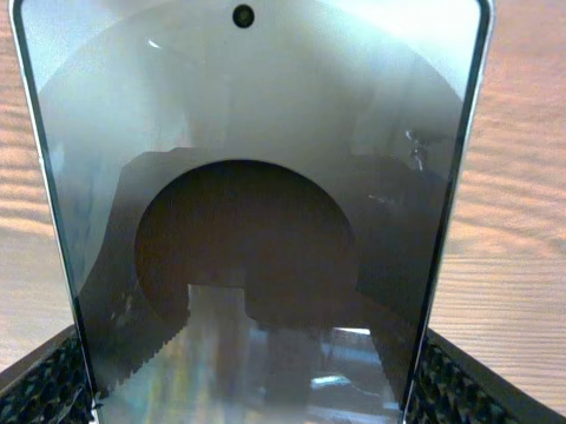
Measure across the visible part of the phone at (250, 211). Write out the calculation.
True size ≈ 8.0 cm
Opposite edges: (52, 211), (451, 211)
Size in pixels = 451 - 52 = 399 px
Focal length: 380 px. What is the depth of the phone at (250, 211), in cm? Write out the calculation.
Distance = focal length · true size / size in pixels = 380 · 8.0 / 399 = 7.6 cm
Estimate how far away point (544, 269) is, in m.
0.257
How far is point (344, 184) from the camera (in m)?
0.074
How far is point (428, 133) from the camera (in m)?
0.070
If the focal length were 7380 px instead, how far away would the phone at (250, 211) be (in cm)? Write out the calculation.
Distance = focal length · true size / size in pixels = 7380 · 8.0 / 399 = 148.0 cm
